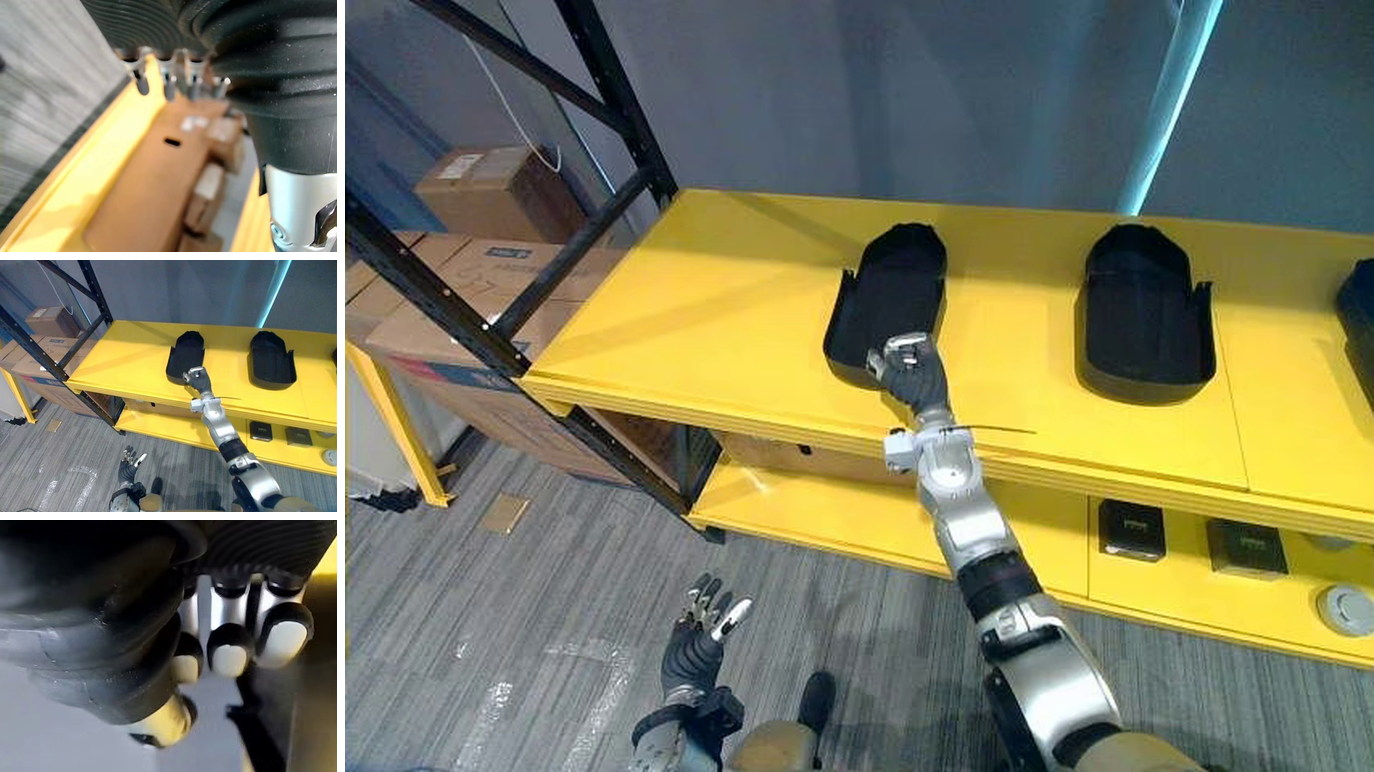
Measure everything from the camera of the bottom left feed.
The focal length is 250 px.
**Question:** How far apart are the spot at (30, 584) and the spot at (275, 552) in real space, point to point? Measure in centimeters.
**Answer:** Approx. 6.7 centimeters.

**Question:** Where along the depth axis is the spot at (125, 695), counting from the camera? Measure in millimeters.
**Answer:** Approx. 74 millimeters.

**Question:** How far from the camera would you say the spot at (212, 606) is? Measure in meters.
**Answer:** Approx. 0.114 meters.

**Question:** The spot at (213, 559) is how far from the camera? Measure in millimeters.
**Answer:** Approx. 84 millimeters.

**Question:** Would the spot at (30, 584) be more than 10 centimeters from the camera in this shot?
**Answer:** No.

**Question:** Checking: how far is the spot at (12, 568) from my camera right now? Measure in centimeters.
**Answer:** Approx. 4.4 centimeters.

